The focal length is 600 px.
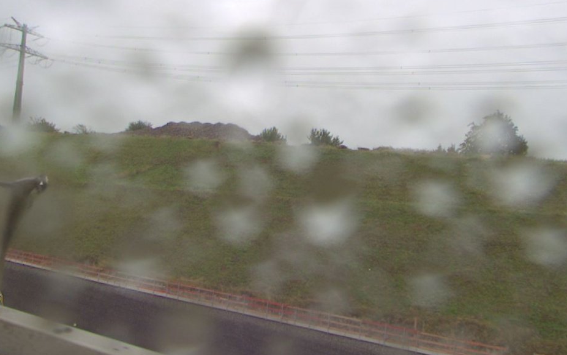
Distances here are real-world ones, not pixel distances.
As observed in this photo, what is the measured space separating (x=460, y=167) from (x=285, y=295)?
26984 mm

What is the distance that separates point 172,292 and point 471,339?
85.3 ft

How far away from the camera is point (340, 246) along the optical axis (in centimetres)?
5623

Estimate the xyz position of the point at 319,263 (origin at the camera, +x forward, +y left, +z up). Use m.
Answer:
(54.59, -3.22, -7.53)

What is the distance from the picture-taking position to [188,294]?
5627 centimetres

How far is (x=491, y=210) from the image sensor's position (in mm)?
55102

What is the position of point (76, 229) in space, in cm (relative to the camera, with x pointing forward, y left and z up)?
(329, 114, -28)

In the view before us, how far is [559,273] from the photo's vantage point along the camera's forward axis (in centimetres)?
4590

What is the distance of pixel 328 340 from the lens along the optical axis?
44.7 metres

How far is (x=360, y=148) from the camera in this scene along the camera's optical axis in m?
78.3

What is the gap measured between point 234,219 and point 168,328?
16.5m

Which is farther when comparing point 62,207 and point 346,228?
point 346,228

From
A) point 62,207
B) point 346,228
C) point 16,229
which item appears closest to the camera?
point 16,229

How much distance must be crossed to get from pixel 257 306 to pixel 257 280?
3254 mm

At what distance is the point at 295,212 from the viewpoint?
2537 inches

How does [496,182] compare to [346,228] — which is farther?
[496,182]

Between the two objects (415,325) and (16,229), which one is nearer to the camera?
(16,229)

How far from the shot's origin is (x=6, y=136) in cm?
312

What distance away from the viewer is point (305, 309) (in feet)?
163

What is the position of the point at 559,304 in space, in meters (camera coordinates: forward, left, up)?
(42.94, -19.58, -8.67)

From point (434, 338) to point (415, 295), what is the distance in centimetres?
476

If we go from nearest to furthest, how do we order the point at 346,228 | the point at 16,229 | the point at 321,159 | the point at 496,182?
the point at 16,229, the point at 346,228, the point at 496,182, the point at 321,159

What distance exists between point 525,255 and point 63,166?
50.1 meters
